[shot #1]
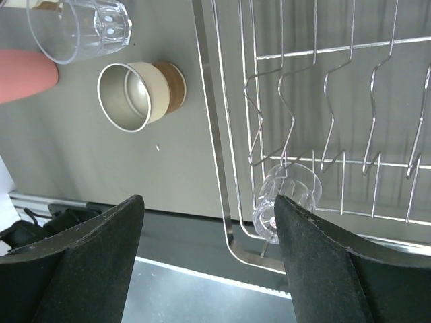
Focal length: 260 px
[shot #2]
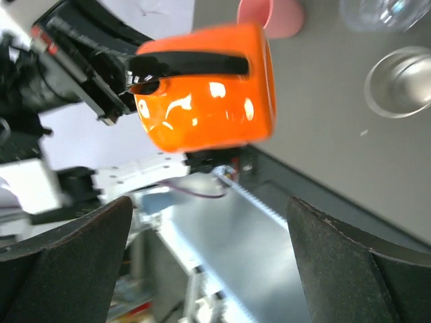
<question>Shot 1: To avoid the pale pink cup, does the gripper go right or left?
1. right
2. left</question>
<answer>1</answer>
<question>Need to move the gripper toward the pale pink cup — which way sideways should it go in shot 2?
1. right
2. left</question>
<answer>1</answer>
